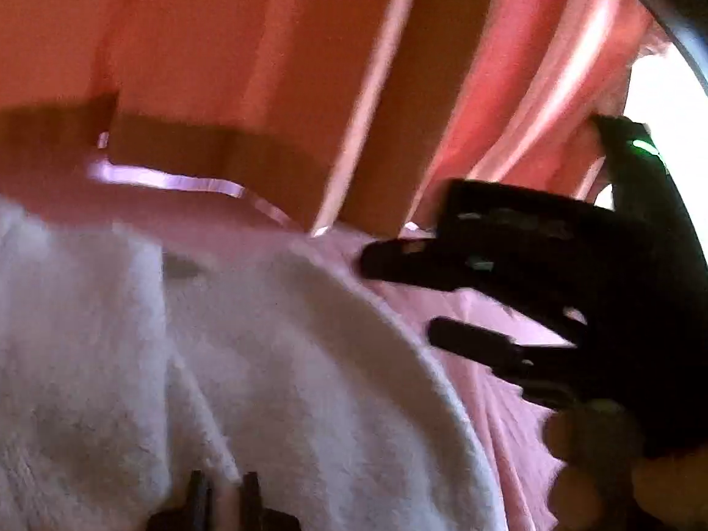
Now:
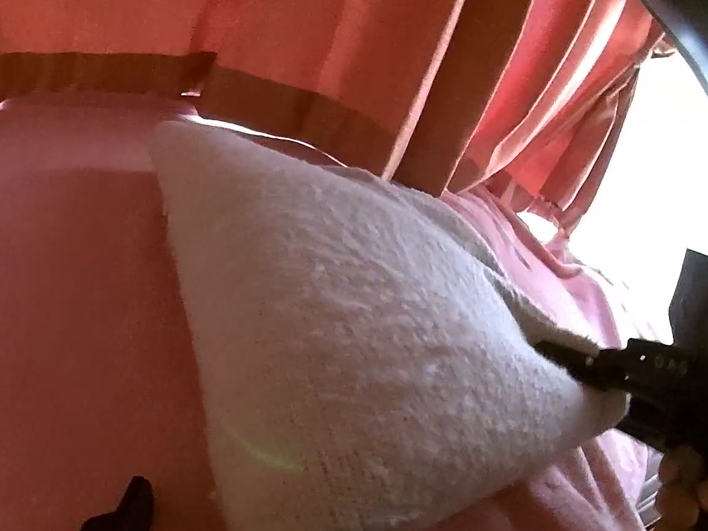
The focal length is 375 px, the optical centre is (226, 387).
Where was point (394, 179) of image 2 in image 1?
[339, 221]
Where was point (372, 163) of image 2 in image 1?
[306, 206]
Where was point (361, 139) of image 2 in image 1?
[291, 180]
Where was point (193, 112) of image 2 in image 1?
[103, 164]
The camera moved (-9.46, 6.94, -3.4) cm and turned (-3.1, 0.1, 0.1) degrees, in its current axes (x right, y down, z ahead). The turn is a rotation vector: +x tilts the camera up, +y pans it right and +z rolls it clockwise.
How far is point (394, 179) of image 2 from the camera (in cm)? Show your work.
Same point in image 1: (339, 221)
Lens distortion: too large to triangulate
Estimated depth ≈ 41.6 cm
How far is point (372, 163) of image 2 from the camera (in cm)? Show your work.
Same point in image 1: (306, 206)
Lens distortion: too large to triangulate
Estimated depth ≈ 35.9 cm
